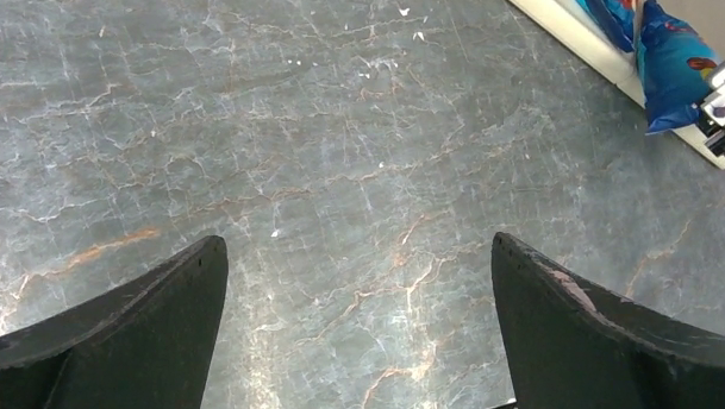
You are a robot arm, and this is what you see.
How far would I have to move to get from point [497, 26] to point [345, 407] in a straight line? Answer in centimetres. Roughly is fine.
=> 37 centimetres
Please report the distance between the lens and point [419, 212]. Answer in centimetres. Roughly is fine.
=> 43 centimetres
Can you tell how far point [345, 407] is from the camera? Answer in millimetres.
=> 385 millimetres
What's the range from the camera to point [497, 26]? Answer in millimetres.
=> 499 millimetres
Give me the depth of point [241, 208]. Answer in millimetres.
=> 359 millimetres
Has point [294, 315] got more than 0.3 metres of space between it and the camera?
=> yes
